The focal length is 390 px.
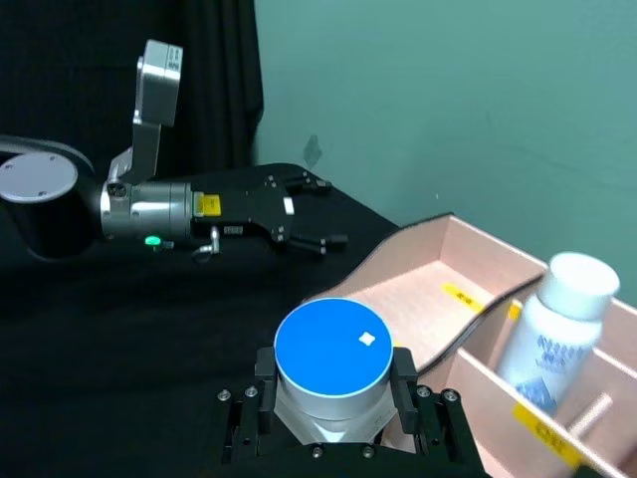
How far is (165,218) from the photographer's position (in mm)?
350

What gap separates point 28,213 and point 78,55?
2.258ft

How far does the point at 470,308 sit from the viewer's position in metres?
0.359

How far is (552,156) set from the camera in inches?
17.43

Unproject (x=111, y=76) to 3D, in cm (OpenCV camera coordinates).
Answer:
(-44.2, -35.4, 84.3)

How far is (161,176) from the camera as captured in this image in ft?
3.299

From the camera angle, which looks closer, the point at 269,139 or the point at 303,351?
the point at 303,351

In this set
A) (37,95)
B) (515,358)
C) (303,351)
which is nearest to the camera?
(303,351)

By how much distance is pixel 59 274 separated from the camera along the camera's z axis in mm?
497

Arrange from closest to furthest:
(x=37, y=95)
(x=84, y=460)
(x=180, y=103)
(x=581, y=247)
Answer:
1. (x=84, y=460)
2. (x=581, y=247)
3. (x=37, y=95)
4. (x=180, y=103)

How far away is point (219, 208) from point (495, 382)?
27.0cm

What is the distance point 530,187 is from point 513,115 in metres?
0.090

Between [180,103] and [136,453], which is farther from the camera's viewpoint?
[180,103]

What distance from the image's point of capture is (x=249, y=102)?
960 mm

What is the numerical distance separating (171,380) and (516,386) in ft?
0.960

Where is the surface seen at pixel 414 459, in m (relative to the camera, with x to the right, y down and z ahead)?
(0.026, 0.057, 0.101)

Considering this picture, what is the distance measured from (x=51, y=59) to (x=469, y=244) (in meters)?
0.877

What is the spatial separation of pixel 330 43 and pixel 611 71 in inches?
18.31

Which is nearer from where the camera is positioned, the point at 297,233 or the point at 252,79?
the point at 297,233

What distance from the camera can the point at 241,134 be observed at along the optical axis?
0.992 metres

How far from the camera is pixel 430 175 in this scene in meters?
0.598

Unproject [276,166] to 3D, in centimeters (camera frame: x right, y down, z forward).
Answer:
(-9.0, -16.3, 88.3)

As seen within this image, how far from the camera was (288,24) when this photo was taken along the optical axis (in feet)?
2.648
